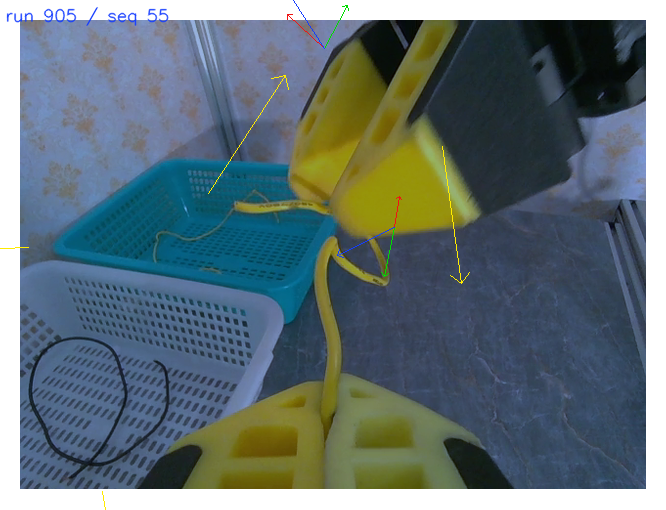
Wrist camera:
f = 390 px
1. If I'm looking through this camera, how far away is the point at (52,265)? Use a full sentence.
From where the picture was taken, the point at (52,265) is about 45.5 cm away.
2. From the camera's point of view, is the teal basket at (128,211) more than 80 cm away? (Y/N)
N
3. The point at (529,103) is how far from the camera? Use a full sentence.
From the lens, the point at (529,103) is about 9.8 cm away.
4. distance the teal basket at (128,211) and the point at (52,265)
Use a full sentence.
The vector from the teal basket at (128,211) to the point at (52,265) has a length of 15.8 cm.
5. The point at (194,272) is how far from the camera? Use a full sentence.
The point at (194,272) is at a depth of 42.1 cm.
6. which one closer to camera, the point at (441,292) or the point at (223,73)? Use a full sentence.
In the comparison between the point at (441,292) and the point at (223,73), the closer to the camera is the point at (441,292).
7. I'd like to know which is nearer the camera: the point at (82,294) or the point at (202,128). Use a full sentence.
Checking the point at (82,294) against the point at (202,128), the one with less depth is the point at (82,294).
